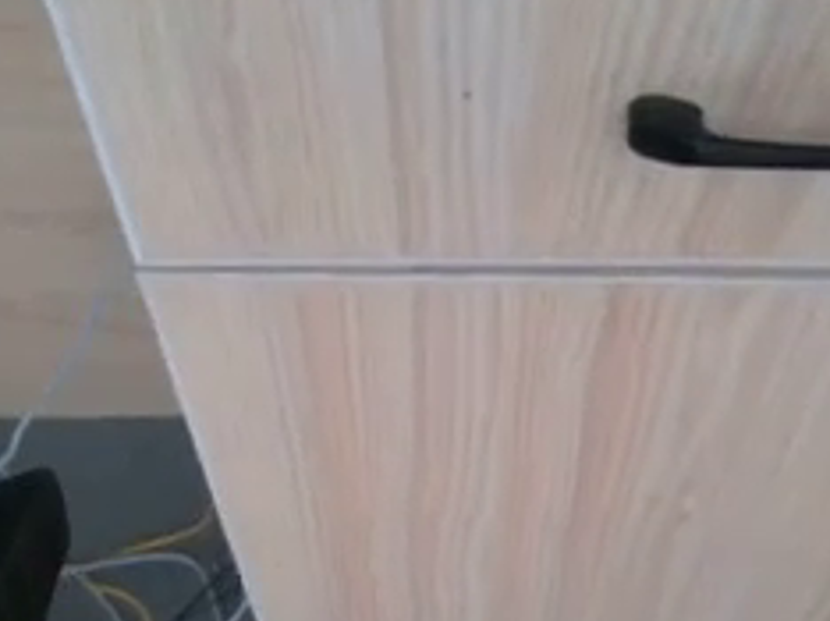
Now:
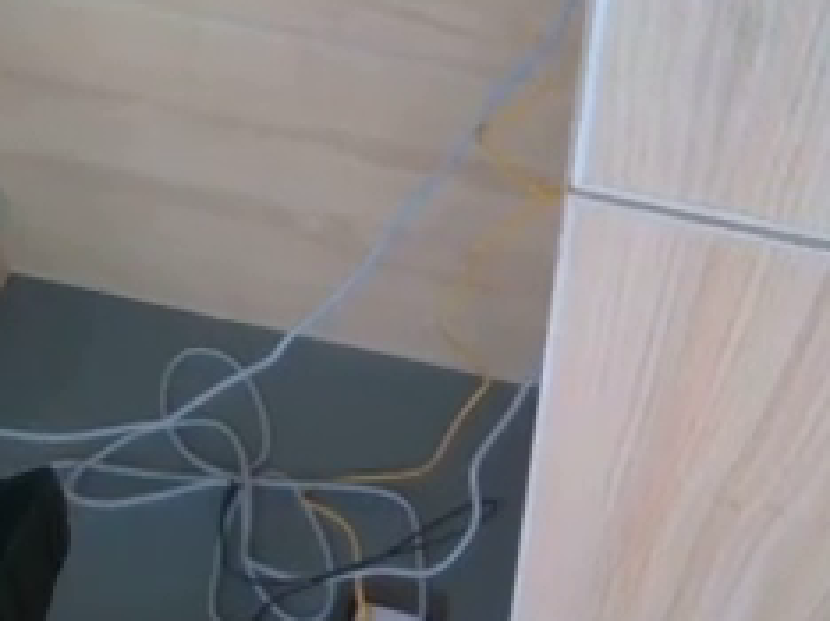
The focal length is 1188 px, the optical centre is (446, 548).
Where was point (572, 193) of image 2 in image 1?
[141, 271]
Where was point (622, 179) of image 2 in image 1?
[181, 249]
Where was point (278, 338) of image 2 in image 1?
[16, 426]
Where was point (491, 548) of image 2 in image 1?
hidden
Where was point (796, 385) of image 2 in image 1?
[433, 400]
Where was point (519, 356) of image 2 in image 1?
hidden
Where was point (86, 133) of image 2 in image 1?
out of view
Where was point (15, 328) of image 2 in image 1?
out of view
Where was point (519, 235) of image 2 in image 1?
hidden
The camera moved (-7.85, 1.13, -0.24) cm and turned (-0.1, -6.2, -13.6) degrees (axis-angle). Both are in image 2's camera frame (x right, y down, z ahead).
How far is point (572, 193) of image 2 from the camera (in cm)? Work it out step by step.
Match in image 1: (141, 271)
Lens distortion: small
With the camera's turn undone = (141, 271) rotated by (0.1, 6.2, 13.6) degrees = (345, 226)
Disparity in x = 345 − 572 = -227 px
Pixels from centre = 345 − 446 = -101 px
Depth = (focal length × move right − pixels from centre × move ahead) / disparity = (1188 × (-7.85) − (-101) × (-0.24)) / (-227) = (-9325.8 − 24.24) / (-227) = -9350.04 / (-227) = 41.2 cm
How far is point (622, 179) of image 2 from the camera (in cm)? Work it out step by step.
Match in image 1: (181, 249)
Lens distortion: small
With the camera's turn undone = (181, 249) rotated by (0.1, 6.2, 13.6) degrees = (388, 213)
Disparity in x = 388 − 622 = -234 px
Pixels from centre = 388 − 446 = -58 px
Depth = (focal length × move right − pixels from centre × move ahead) / disparity = (1188 × (-7.85) − (-58) × (-0.24)) / (-234) = (-9325.8 − 13.92) / (-234) = -9339.72 / (-234) = 39.9 cm
